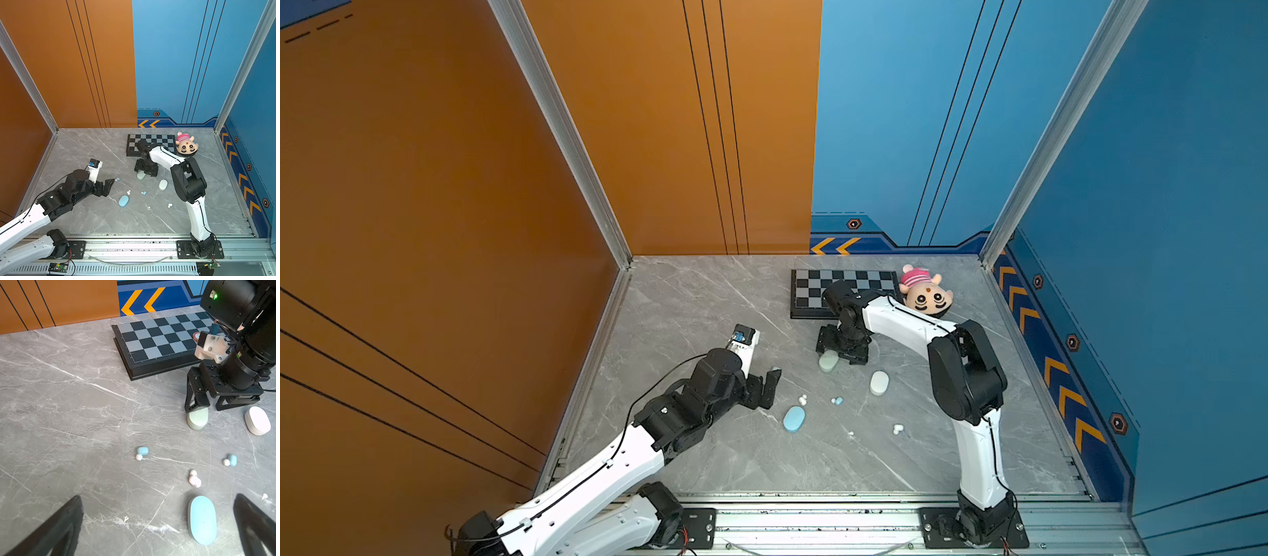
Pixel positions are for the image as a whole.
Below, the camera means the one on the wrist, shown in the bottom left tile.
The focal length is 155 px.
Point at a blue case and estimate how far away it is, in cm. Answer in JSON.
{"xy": [202, 520], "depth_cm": 23.3}
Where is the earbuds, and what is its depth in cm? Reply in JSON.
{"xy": [195, 479], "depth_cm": 27.2}
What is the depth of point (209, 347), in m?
0.291
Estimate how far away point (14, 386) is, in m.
0.337
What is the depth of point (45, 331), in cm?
43.2
